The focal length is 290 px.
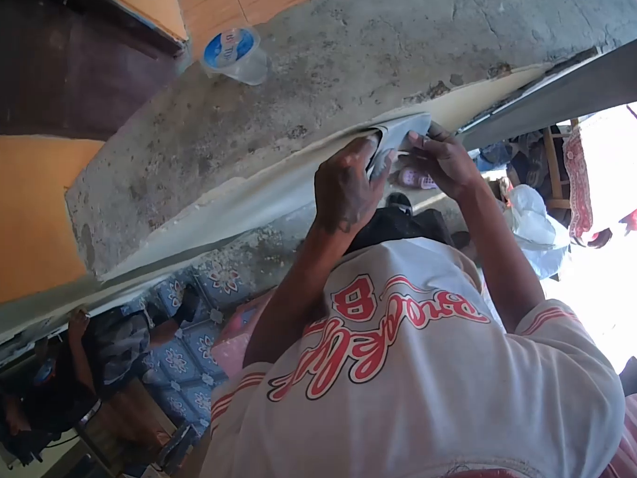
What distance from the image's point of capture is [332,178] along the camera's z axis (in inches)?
12.94

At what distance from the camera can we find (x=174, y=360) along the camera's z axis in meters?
1.966

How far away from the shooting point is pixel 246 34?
27.1cm

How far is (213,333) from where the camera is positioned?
71.33 inches

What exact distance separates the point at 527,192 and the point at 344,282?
0.942m

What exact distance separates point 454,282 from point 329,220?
0.190 metres

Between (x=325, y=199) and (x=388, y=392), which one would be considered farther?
(x=325, y=199)

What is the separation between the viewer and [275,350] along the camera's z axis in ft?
1.237

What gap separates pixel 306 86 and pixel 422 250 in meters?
0.276

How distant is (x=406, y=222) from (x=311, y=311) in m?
0.216

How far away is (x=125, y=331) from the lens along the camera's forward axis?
121.5 cm

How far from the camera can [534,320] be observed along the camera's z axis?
0.980 ft

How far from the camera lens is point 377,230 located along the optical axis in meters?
0.458

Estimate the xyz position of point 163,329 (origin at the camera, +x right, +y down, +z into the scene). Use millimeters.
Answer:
(-1183, 672, 1870)

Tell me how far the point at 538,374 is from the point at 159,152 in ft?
1.801

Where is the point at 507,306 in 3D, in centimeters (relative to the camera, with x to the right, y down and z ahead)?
(28.3, 10.7, 36.0)

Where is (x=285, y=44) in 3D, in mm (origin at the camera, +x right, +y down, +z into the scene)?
(-55, -271, 336)

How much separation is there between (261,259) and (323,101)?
1352 millimetres

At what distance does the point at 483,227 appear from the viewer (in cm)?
37.6
